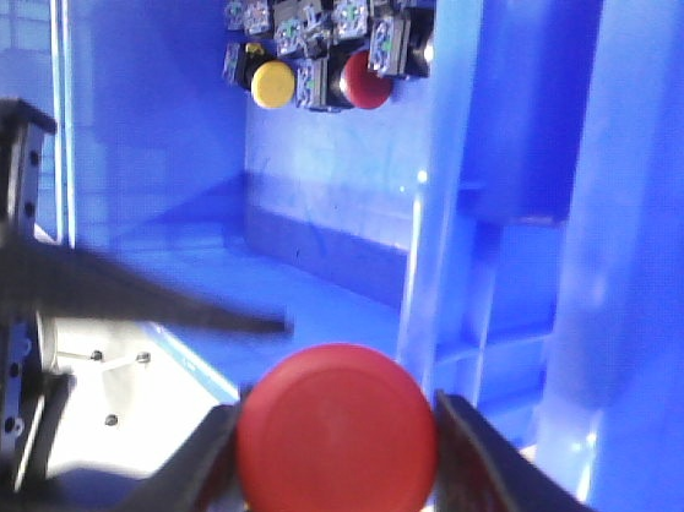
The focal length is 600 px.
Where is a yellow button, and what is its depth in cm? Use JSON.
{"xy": [272, 80], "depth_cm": 47.3}
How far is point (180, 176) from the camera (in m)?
0.55
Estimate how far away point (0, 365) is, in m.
0.16
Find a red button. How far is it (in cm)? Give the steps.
Location: (337, 437)
Opposite edges: (238, 450), (437, 450)
Apparent size = 437 − 238 = 199 px
Actual size ≈ 3.5 cm
Distance = focal length × actual size / apparent size = 600 × 3.5 / 199 = 10.6 cm
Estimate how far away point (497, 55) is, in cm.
15.8
